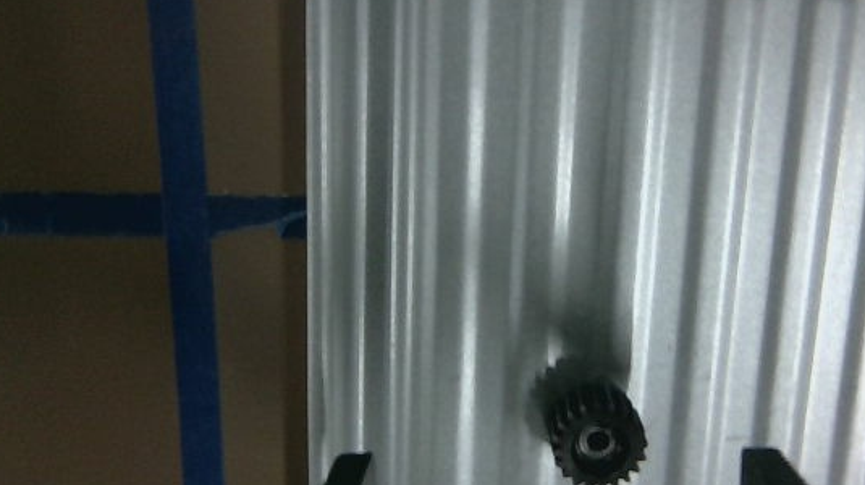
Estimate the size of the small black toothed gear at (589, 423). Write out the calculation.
Physical size ≈ 2.3 cm
Edge pixels: (572, 388), (619, 482)
Size in pixels = sqrt((619 - 572)^2 + (482 - 388)^2) = 105 px
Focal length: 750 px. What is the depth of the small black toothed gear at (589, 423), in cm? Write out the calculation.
Depth = focal length * physical size / size in pixels = 750 * 2.3 / 105 = 16.4 cm
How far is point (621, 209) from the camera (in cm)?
17.0
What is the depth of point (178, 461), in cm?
18.0
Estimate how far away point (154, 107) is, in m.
0.164
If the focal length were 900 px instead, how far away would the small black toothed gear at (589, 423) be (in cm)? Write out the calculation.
Depth = focal length * physical size / size in pixels = 900 * 2.3 / 105 = 19.7 cm
